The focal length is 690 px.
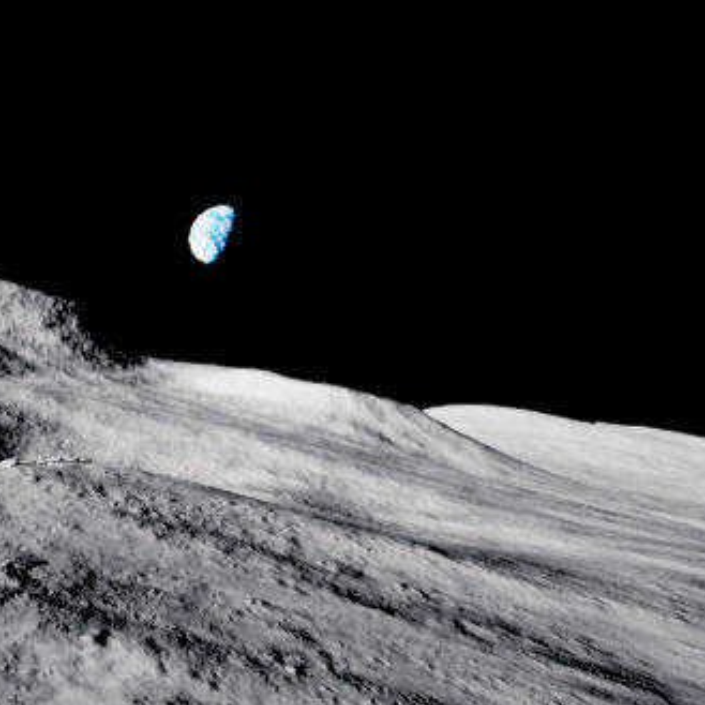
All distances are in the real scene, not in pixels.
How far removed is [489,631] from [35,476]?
31460mm

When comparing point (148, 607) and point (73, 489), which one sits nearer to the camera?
point (148, 607)

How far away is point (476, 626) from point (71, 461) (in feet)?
145

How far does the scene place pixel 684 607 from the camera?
4849cm

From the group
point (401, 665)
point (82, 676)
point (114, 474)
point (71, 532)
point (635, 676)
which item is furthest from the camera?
point (114, 474)

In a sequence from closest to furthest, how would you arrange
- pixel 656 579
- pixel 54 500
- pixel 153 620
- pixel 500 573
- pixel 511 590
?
pixel 153 620
pixel 54 500
pixel 511 590
pixel 500 573
pixel 656 579

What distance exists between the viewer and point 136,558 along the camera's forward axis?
2888 cm

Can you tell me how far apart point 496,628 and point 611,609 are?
48.2ft

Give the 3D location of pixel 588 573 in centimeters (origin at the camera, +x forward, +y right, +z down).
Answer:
(5669, 1818, 1815)

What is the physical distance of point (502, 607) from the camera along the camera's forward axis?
117 ft

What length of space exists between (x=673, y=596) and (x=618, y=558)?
2857cm

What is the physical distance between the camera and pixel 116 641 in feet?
56.8

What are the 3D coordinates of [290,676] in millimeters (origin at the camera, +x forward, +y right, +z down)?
(17732, -1698, 8991)

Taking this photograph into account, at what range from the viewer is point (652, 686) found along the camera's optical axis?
1034 inches

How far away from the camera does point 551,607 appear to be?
38.7 m

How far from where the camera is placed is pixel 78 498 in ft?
130

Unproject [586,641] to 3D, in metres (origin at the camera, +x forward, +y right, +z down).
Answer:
(32.03, 10.38, 13.49)

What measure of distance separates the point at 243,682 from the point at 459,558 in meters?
34.5

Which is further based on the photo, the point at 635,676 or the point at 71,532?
the point at 71,532

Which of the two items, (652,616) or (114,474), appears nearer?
(652,616)

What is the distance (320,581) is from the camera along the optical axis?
32.3 meters

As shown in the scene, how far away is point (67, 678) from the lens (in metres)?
14.2

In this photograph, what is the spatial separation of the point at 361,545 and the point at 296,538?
504cm
